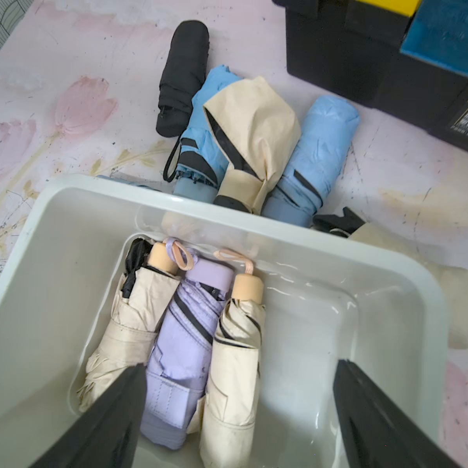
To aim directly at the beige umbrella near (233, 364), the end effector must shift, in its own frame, down.
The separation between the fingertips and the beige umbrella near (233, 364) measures 14.3 centimeters.
